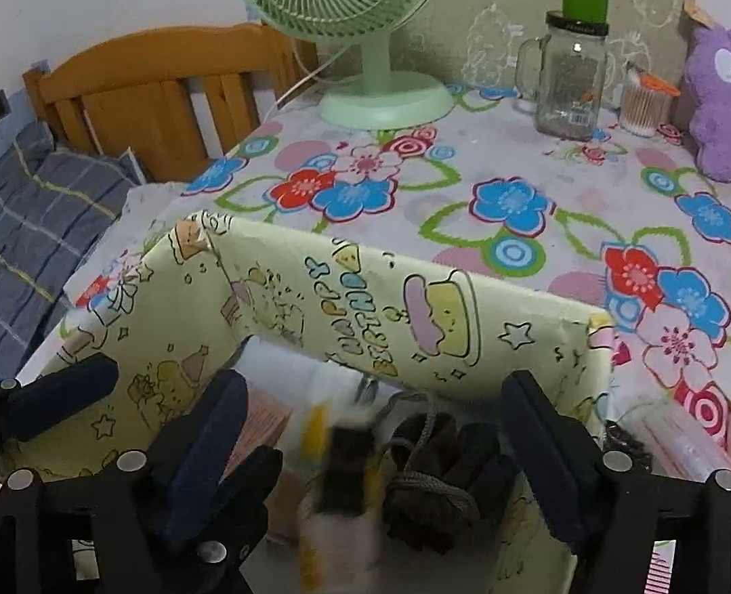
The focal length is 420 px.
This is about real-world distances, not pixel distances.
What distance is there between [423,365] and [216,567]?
0.132 meters

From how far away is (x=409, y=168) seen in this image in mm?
391

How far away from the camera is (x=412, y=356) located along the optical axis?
187 mm

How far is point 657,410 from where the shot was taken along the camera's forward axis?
174 mm

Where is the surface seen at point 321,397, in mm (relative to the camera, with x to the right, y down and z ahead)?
(-22, 51, 207)

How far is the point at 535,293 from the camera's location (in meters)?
0.142

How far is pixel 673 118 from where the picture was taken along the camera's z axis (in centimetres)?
44.3

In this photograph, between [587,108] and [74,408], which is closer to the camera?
[74,408]

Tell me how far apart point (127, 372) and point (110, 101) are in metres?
0.921

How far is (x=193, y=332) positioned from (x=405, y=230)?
18.6 cm

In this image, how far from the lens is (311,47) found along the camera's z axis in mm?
575

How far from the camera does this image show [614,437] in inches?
6.57

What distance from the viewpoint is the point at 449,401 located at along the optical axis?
0.649ft

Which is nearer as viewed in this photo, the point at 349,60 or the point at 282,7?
the point at 282,7

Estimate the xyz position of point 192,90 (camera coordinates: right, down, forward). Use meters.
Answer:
(-0.349, -0.405, 0.707)

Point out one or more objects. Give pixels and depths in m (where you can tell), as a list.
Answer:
- dark drawstring pouch [431,481]: 0.149 m
- clear packet [675,437]
- yellow cartoon packet [339,508]
- glass jar [570,82]
- cotton swab pot [644,102]: 0.388 m
- pale yellow cartoon-print box [309,292]: 0.188 m

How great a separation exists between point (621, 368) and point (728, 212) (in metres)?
0.274

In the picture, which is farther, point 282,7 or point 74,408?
point 282,7
